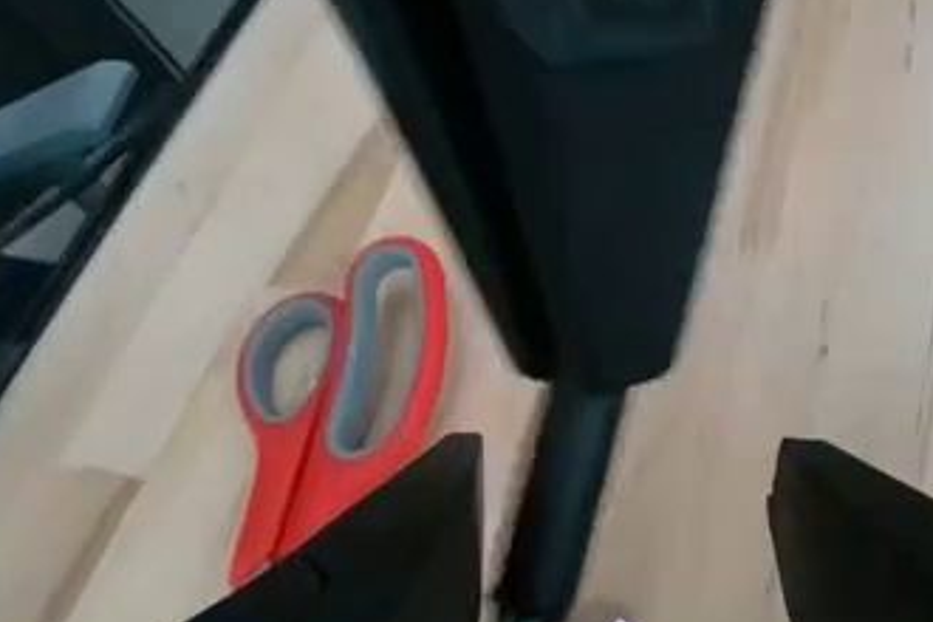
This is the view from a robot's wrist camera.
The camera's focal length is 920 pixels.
Question: What move do the gripper fingers need, in their own frame, to reach the red-handled scissors? (Unit: centimetres) Use signs: + is right and down and forward.
Answer: (-6.9, +6.3, +10.7)

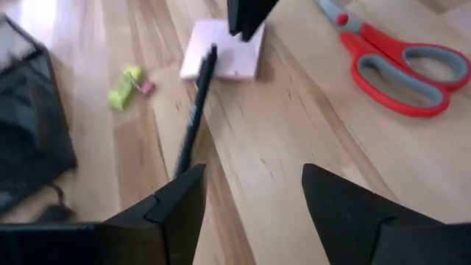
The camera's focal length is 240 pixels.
Question: What move do the gripper fingers need, in their own frame, to reach the red-handled scissors? (Unit: centimetres) Use signs: + is right and down and forward.
Answer: (+10.7, -5.2, +10.7)

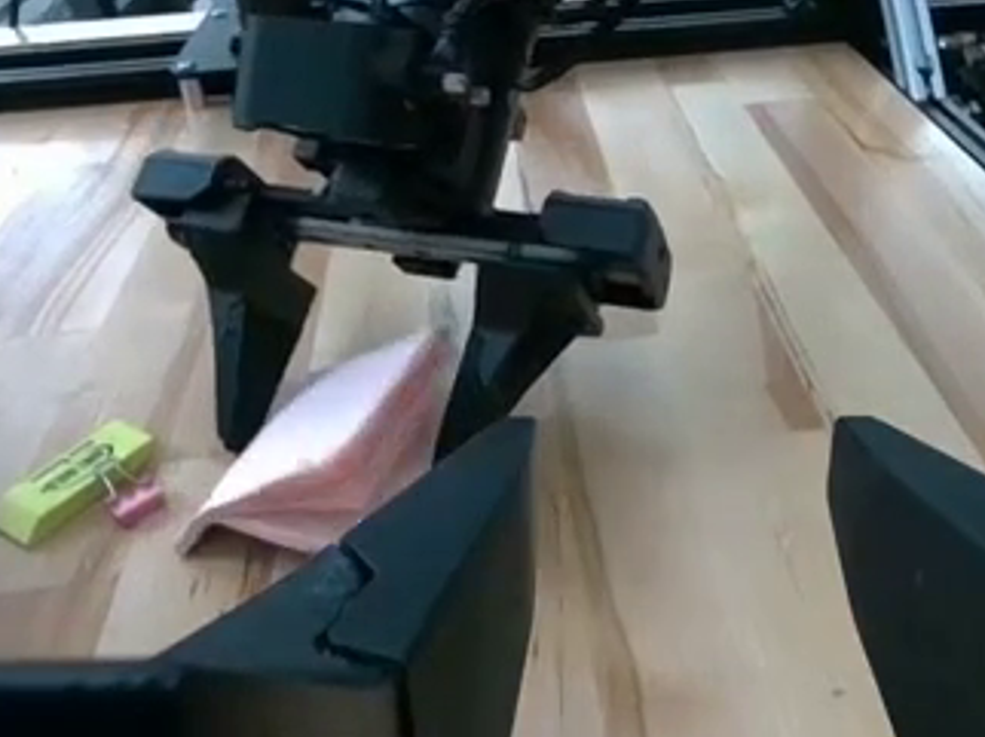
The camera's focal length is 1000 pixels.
Question: What move do the gripper fingers need, in their own frame, to reach the yellow eraser? (Unit: centimetres) Positive means right and down and forward.
Answer: (-18.4, +10.9, +17.1)

